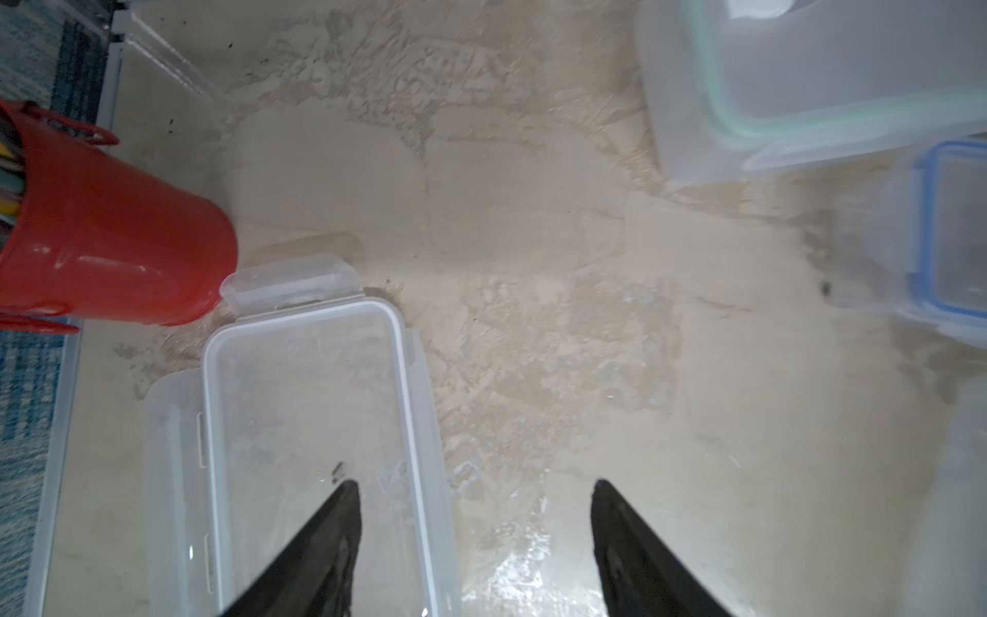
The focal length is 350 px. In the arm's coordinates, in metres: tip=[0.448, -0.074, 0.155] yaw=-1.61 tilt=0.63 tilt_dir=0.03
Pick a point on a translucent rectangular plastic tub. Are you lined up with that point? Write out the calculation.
Translucent rectangular plastic tub: pixel (306, 405)
Where the gripper would land if lowered straight down: (488, 417)
Offset right in the image ≈ -0.118 m
Offset up in the image ≈ 0.006 m
Image right, in the arm's axes = (cos(yaw), sin(yaw)) = (cos(-1.61), sin(-1.61)) = (-0.039, -0.999)
Image up, in the arm's axes = (-sin(yaw), cos(yaw)) = (0.999, -0.039)
Move = offset right · image right + offset up · image up = -0.118 · (-0.039, -0.999) + 0.006 · (0.999, -0.039) = (0.011, 0.118) m
Goal = tip + move = (0.448, -0.074) + (0.011, 0.118) = (0.459, 0.044) m
Distance to move = √(0.011² + 0.118²) = 0.119 m
Lined up (within 0.02 m)? 0.119 ≥ 0.02, so no
